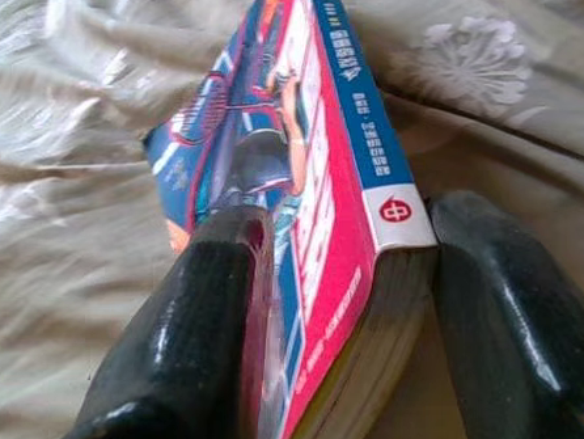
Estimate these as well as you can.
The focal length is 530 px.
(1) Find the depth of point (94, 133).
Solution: 31.7 cm
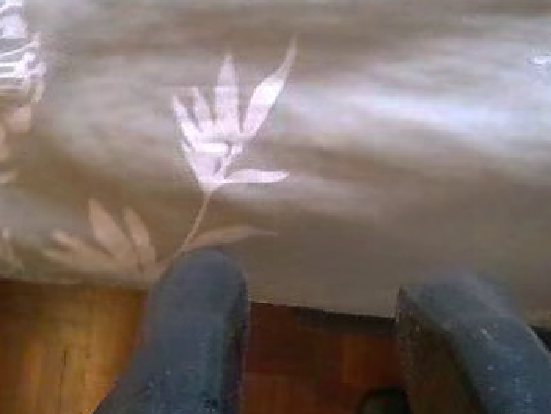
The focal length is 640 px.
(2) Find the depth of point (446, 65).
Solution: 24.7 cm
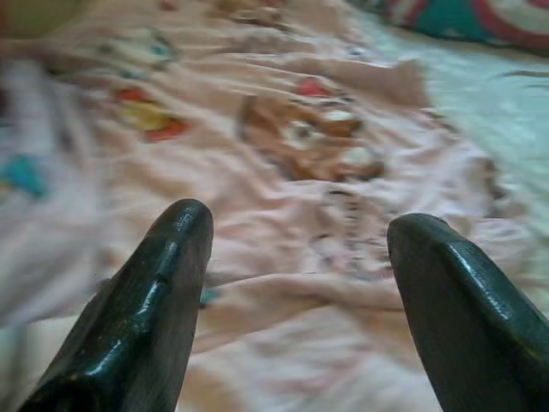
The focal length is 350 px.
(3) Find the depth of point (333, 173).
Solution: 45.0 cm
